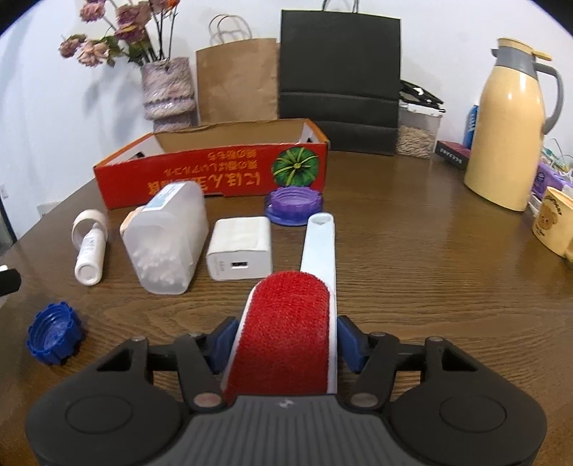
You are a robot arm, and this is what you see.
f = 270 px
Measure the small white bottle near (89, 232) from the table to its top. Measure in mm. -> Approx. 42 millimetres
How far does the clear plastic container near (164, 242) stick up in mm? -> Approx. 67 millimetres
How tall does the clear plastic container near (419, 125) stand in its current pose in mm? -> Approx. 114 millimetres
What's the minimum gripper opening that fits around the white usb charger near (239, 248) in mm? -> Approx. 49 millimetres
